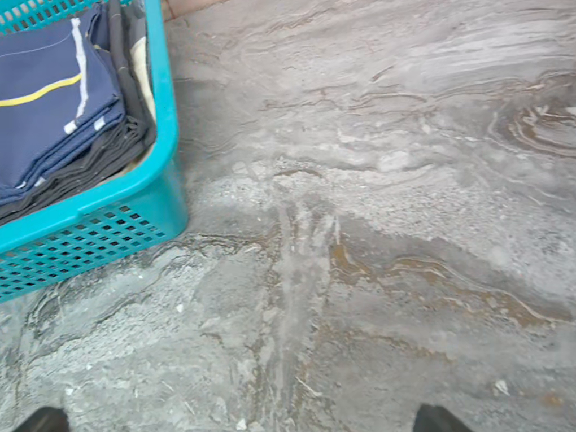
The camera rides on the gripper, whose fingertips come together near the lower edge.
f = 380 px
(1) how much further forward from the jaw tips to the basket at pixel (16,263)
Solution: 153 millimetres.
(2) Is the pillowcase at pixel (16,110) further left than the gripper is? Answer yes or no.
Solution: Yes.
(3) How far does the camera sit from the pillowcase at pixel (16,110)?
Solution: 316 millimetres.
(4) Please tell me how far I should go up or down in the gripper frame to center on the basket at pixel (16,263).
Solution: Down 57 millimetres.
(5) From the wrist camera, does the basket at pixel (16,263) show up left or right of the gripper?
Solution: Left.
